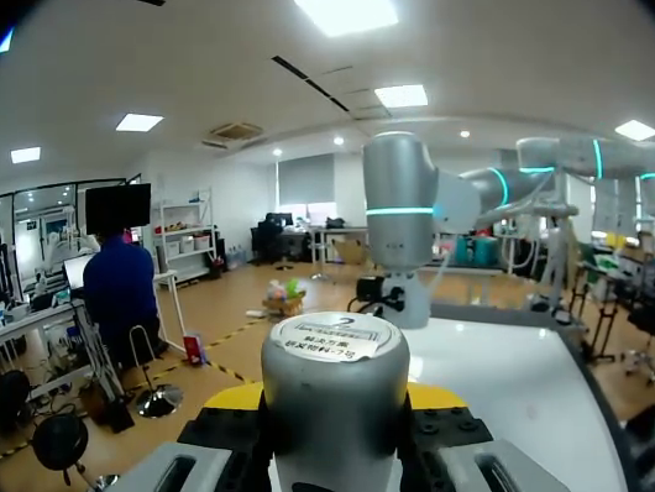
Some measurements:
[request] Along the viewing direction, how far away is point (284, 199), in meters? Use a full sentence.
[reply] The estimated depth of point (284, 199) from the camera is 5.991m.
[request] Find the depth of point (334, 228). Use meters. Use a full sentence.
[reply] Point (334, 228) is at a depth of 5.433m.
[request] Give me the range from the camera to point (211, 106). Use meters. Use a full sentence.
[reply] Point (211, 106) lies at roughly 2.854m from the camera.
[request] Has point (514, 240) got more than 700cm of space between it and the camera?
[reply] No
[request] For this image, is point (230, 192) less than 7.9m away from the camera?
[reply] Yes
